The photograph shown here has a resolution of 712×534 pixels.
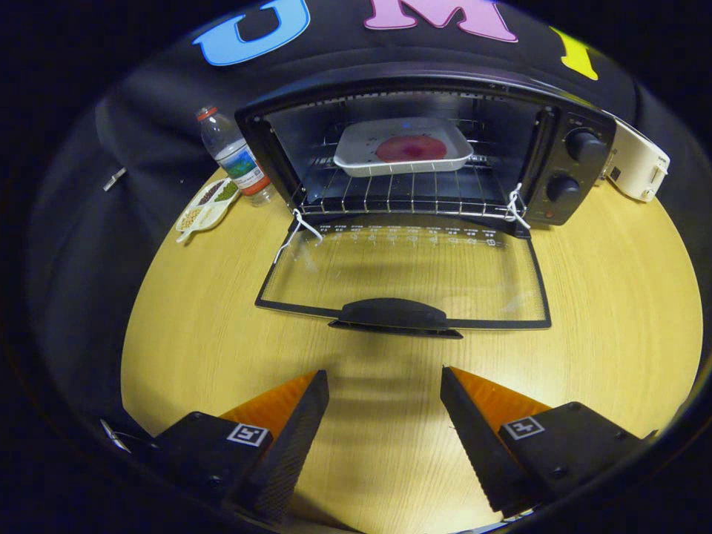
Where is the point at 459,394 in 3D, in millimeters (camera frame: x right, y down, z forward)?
(52, 76, 101)

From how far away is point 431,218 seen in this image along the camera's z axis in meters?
0.257

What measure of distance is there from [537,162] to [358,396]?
0.292 metres

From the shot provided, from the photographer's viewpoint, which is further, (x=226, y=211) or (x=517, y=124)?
(x=226, y=211)

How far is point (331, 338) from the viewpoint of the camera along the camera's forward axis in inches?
8.69

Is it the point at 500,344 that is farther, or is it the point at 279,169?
the point at 279,169

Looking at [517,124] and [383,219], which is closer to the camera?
[517,124]

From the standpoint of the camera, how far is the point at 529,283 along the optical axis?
201 mm

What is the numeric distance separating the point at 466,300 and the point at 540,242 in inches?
5.01

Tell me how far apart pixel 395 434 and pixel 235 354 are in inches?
7.67

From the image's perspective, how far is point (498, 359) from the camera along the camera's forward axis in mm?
177

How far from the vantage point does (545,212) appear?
19.8 centimetres

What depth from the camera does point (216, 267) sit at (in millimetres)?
315

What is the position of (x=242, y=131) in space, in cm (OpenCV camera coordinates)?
(-11.2, -14.6, 17.6)

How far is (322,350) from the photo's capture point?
0.711ft

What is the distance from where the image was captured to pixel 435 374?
0.606ft

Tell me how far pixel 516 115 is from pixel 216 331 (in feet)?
1.412

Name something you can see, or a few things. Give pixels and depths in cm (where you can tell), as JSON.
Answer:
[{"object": "water bottle", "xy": [233, 154]}, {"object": "toaster oven", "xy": [421, 148]}, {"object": "door", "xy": [406, 278], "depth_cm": 23.4}, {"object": "white box", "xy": [636, 167]}, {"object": "snack packet", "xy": [205, 206], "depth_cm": 41.2}, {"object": "wire rack", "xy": [406, 194]}]
